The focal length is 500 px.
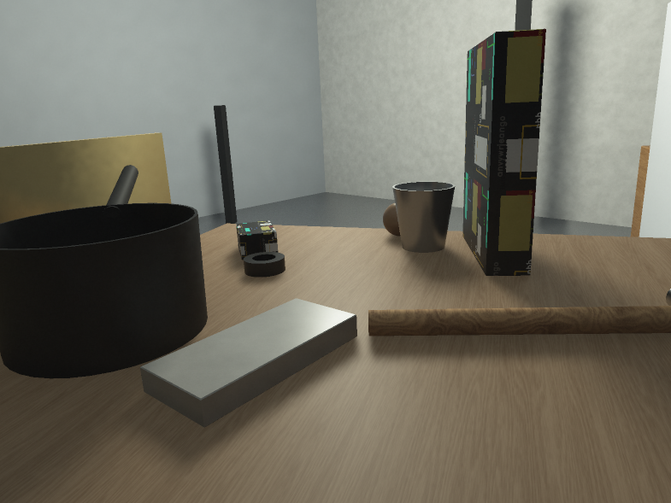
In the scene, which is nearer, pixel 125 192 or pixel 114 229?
pixel 114 229

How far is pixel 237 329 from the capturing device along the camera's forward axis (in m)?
0.453

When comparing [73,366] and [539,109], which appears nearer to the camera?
[73,366]

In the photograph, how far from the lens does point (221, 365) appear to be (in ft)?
1.279

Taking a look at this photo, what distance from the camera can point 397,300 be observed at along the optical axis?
0.566m

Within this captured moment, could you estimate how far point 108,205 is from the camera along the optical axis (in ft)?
1.902

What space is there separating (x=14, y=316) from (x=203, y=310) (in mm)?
165

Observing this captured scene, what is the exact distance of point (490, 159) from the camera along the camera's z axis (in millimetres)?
592

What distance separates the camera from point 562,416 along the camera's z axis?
13.64 inches

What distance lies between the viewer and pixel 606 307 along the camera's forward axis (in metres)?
0.457

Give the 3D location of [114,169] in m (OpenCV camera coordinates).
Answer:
(-0.393, -0.146, 0.891)

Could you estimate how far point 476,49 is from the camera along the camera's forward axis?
670 mm

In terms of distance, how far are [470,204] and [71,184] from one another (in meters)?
0.627

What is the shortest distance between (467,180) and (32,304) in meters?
0.588

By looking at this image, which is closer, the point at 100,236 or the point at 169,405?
the point at 169,405

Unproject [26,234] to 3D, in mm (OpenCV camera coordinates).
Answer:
(-326, -18, 528)

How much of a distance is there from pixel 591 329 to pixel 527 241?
18.2 centimetres

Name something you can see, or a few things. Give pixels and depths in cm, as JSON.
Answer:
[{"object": "pot", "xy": [97, 285], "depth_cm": 41.1}, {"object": "box", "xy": [503, 149], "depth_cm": 58.7}]
